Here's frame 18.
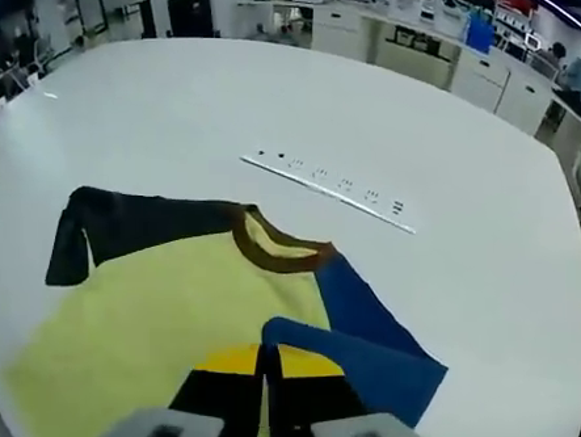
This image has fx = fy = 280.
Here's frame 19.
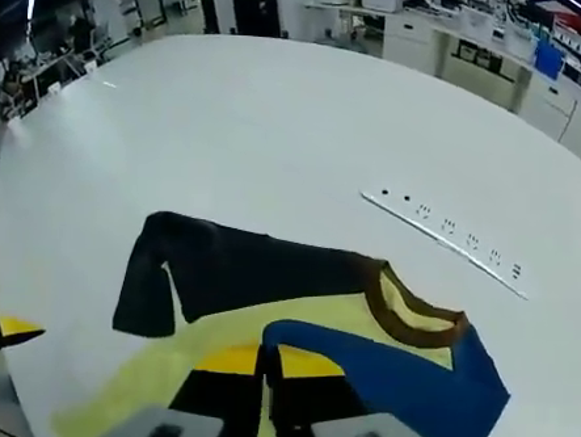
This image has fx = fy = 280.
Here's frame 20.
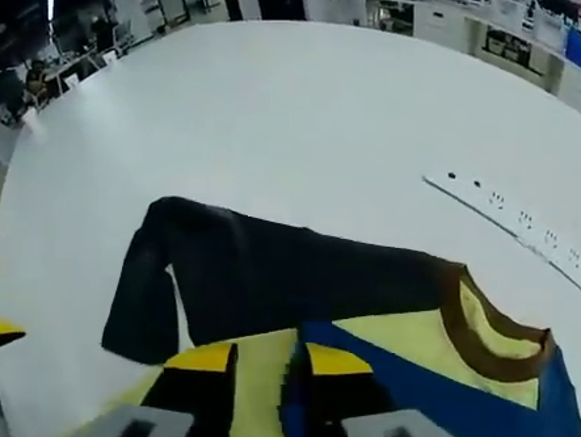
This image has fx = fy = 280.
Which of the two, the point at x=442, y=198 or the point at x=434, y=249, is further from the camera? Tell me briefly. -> The point at x=442, y=198 is further away.
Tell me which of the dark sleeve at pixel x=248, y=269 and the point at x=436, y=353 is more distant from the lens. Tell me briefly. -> I'd go with the dark sleeve at pixel x=248, y=269.
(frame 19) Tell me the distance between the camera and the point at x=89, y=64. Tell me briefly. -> I'd say 95.4 cm.
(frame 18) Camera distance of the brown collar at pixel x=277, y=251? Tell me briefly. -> Its depth is about 32.0 cm.
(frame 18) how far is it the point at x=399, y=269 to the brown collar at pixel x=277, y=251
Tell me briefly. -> My estimate is 15.1 cm.
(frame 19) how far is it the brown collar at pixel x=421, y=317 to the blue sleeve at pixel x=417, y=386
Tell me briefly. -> I get 7.5 cm.
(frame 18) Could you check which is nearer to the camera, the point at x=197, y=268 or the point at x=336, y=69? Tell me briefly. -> Going with the point at x=197, y=268.
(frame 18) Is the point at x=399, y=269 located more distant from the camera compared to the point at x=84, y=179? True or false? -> False
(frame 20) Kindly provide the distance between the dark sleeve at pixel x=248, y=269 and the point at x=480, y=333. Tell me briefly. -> roughly 19.7 cm
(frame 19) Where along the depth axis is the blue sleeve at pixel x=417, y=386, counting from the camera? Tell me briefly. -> Estimated at 21.1 cm.
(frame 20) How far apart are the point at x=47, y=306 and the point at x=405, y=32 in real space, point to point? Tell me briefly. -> Estimated: 412.3 cm.
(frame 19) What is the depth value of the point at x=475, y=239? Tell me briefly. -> 32.2 cm, roughly.
